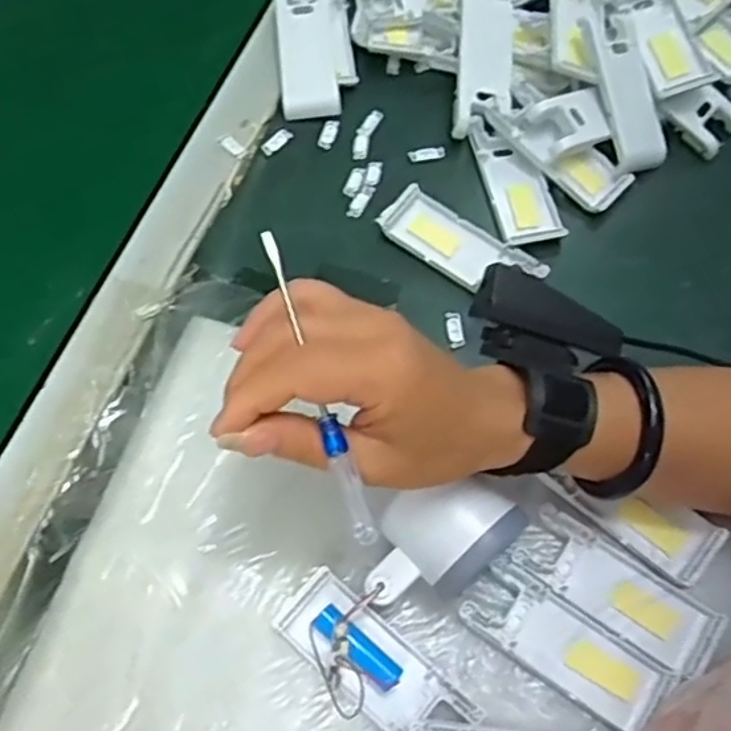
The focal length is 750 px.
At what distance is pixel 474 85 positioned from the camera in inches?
20.21

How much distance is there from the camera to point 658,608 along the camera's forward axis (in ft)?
1.27

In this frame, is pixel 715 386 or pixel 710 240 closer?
pixel 715 386

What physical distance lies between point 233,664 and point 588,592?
0.19m

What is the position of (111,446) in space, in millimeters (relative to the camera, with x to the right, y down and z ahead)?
(-142, 46, 420)

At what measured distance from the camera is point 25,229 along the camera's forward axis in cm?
75.6

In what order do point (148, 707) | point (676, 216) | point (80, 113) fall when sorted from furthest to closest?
point (80, 113), point (676, 216), point (148, 707)

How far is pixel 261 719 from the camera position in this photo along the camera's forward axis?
360 millimetres

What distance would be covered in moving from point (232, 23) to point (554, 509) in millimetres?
489

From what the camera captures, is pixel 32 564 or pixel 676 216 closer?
pixel 32 564

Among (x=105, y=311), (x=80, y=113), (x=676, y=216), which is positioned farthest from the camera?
(x=80, y=113)

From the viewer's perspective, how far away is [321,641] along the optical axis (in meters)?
0.37

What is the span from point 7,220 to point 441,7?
0.48 m

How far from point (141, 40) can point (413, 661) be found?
0.58m

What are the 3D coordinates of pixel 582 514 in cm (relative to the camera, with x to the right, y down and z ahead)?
(11.7, 8.1, 40.6)

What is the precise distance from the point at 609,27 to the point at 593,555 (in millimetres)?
353

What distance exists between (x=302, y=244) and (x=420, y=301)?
86 mm

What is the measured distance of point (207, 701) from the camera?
363mm

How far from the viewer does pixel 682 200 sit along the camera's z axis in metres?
0.51

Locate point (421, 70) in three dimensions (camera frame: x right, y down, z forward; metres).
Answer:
(0.040, -0.211, 0.552)

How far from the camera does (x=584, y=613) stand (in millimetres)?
385

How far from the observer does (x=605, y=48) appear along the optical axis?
1.665 feet

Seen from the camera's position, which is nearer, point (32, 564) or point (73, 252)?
point (32, 564)
